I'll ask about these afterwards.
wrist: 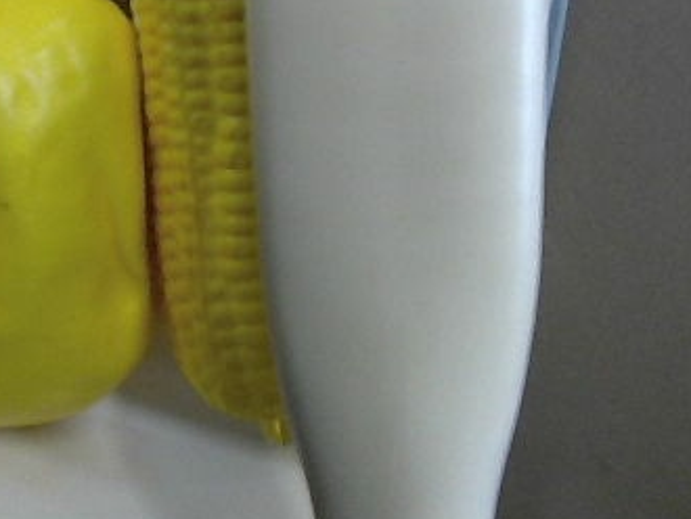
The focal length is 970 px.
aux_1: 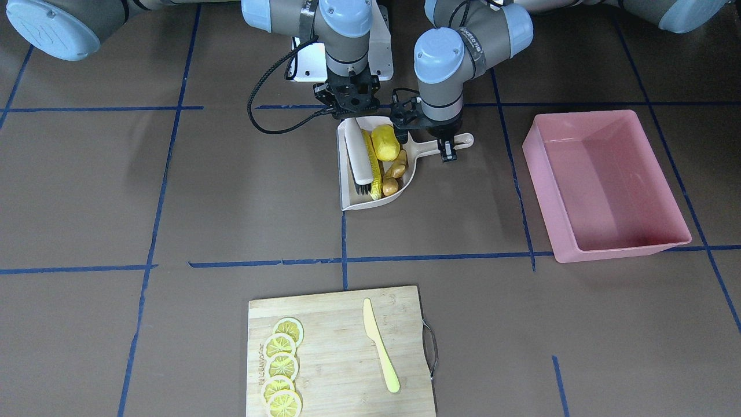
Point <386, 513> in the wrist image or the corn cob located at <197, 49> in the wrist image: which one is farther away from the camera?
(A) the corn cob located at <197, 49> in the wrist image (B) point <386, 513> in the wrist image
A
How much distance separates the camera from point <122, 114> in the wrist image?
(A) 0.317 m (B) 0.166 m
B
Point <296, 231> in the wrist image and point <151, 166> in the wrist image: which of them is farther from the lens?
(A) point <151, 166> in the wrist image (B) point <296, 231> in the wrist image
A
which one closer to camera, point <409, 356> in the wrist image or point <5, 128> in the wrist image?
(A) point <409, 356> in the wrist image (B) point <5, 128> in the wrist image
A
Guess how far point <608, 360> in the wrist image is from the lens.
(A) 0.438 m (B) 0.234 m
B
